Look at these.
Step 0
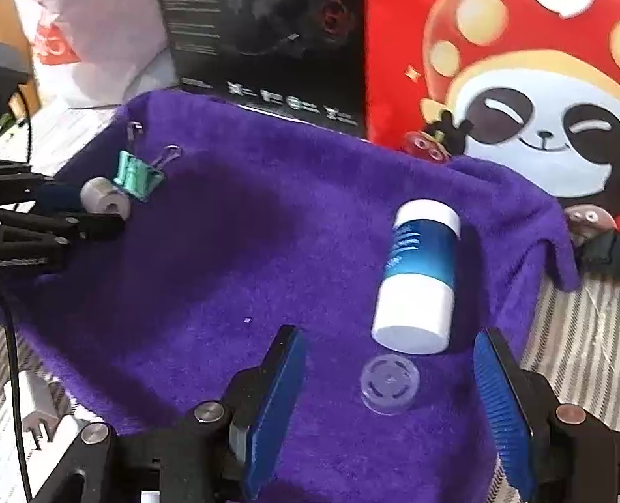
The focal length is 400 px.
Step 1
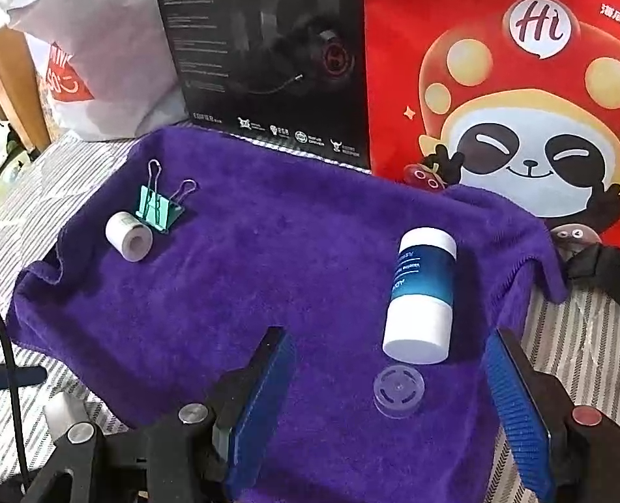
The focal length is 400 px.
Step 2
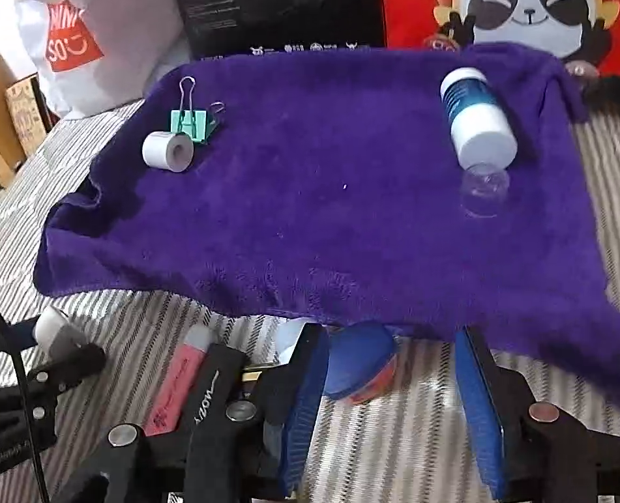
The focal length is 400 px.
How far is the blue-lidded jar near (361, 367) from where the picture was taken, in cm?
15.0 cm.
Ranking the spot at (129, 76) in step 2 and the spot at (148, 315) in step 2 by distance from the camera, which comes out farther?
The spot at (129, 76) in step 2.
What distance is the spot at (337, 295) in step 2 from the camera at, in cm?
16.7 cm.
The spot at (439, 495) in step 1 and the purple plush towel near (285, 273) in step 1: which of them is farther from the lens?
The purple plush towel near (285, 273) in step 1.
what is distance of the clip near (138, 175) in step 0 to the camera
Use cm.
27.7 cm.
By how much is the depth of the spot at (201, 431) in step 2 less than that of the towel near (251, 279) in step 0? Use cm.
16.0 cm.
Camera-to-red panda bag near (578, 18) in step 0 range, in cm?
13.0 cm.
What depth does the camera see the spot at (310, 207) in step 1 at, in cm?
29.5 cm.
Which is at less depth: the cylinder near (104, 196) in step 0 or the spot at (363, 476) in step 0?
The spot at (363, 476) in step 0.
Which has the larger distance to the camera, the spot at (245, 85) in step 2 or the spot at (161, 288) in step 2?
The spot at (245, 85) in step 2.
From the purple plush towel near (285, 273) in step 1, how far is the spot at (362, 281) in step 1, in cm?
5.2 cm.
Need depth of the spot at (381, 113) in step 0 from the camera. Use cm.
24.6 cm.
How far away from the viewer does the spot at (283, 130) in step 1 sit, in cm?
34.1 cm.
